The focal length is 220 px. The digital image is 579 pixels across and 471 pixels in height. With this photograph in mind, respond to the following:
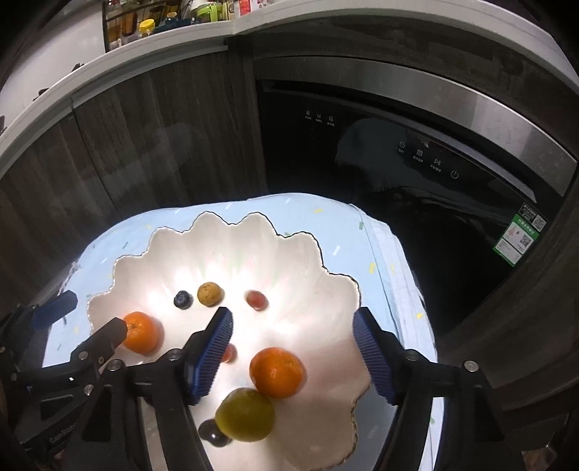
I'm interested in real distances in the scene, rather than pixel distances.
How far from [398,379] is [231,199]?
63.8 centimetres

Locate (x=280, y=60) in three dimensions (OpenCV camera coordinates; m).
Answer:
(-0.024, -0.362, 0.313)

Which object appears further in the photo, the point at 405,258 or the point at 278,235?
the point at 405,258

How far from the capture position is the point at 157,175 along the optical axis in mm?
433

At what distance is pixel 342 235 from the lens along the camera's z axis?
285mm

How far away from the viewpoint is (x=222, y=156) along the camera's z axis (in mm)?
525

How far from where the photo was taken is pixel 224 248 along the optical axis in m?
0.242

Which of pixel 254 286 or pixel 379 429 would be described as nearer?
pixel 379 429

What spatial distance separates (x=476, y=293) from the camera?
0.865 ft

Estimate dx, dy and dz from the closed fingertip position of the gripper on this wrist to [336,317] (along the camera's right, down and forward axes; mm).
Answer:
(35, 20, 46)

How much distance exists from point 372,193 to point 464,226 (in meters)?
0.168

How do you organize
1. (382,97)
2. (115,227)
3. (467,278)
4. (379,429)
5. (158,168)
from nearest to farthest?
(379,429) < (382,97) < (467,278) < (115,227) < (158,168)

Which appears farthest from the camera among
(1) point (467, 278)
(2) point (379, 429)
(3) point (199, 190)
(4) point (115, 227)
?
(3) point (199, 190)

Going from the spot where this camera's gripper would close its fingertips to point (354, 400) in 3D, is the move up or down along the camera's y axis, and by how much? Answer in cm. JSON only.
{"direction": "down", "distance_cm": 6.5}

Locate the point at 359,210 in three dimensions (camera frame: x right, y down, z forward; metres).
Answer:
(0.098, -0.056, 0.311)

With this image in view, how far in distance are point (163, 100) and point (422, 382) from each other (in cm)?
55.1

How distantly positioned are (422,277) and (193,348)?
1.304 ft

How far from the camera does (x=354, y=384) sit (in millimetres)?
132

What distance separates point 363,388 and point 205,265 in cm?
20.6

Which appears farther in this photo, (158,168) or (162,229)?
(158,168)

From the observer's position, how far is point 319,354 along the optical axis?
7.03 inches

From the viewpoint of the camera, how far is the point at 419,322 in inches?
7.95

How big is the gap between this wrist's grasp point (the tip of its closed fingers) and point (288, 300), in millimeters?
88

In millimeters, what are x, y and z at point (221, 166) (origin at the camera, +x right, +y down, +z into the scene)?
(-189, -219, 540)

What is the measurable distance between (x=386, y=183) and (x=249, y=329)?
11.49 inches

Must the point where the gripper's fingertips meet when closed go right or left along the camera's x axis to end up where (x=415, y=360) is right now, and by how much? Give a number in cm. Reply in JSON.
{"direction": "right", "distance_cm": 4.4}

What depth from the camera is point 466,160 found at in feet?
0.631
